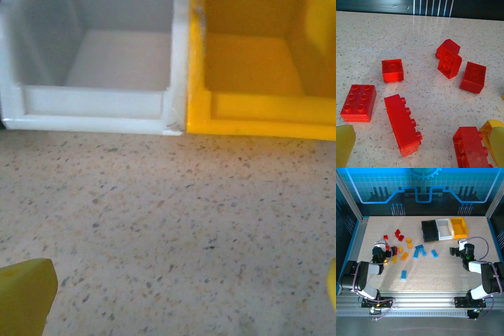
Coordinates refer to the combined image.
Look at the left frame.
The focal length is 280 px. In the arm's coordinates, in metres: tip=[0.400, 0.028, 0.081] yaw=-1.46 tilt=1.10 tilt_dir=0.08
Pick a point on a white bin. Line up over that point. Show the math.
White bin: at (95, 70)
Where the gripper would land: (183, 310)
Gap right in the image ~ -0.084 m
Gap up in the image ~ 0.203 m
Image right, in the arm's axes = (cos(yaw), sin(yaw)) = (cos(-1.46), sin(-1.46)) = (0.111, -0.994)
Image up, in the arm's axes = (-sin(yaw), cos(yaw)) = (0.994, 0.111)
Move = gap right * image right + gap up * image up = -0.084 * (0.111, -0.994) + 0.203 * (0.994, 0.111) = (0.192, 0.106) m
Target = tip + move = (0.400, 0.028) + (0.192, 0.106) = (0.592, 0.134) m
Length of the move = sqrt(0.192**2 + 0.106**2) = 0.219 m
Lined up to begin with (within 0.02 m)? 0.219 >= 0.02, so no
